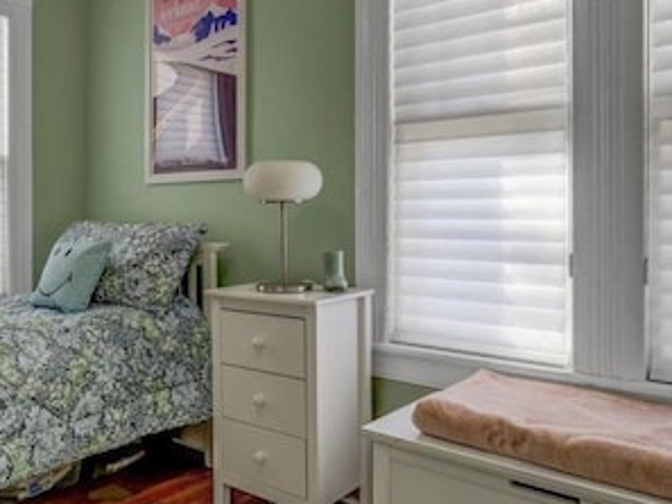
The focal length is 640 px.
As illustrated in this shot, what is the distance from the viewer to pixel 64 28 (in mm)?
3276

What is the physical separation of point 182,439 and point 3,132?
69.9 inches

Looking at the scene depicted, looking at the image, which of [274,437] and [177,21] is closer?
[274,437]

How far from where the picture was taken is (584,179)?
6.50 feet

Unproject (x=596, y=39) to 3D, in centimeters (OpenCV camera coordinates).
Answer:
(73, -62, 192)

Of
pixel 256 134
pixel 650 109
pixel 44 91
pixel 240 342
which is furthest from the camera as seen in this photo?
pixel 44 91

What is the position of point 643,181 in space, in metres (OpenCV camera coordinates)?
(0.83, -0.20, 1.89)

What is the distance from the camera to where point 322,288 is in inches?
93.1

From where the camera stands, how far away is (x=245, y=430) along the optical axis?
2.27 m

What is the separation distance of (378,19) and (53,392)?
1.75 m

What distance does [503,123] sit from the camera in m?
2.12

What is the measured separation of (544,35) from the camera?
2033 mm

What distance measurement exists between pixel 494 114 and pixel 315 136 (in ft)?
2.36

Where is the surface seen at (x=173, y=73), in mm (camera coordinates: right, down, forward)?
(-803, -879, 2989)

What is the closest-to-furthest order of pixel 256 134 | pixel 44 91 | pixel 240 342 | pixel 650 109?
pixel 650 109, pixel 240 342, pixel 256 134, pixel 44 91

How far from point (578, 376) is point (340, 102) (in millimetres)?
1231

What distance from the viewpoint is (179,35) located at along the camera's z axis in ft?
9.65

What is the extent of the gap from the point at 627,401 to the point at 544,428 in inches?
15.6

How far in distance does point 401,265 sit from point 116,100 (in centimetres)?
189

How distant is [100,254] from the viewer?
2.65m

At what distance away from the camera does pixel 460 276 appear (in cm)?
224

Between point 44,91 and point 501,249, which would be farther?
point 44,91

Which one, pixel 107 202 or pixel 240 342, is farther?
pixel 107 202
